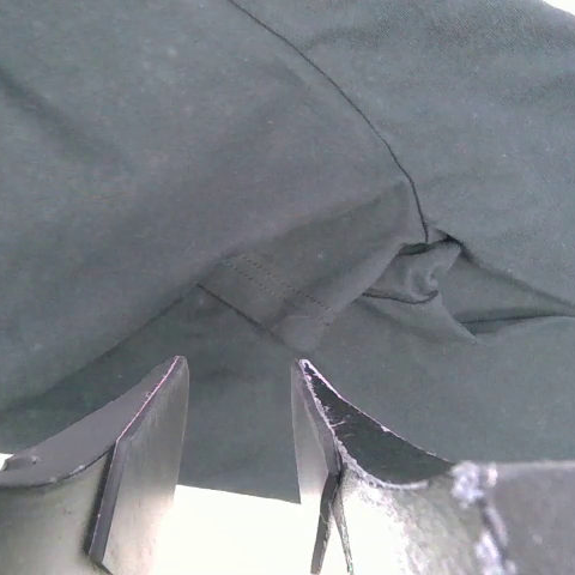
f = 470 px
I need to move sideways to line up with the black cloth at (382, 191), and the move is 6.0 centimetres right.
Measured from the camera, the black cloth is 20.0 centimetres away.
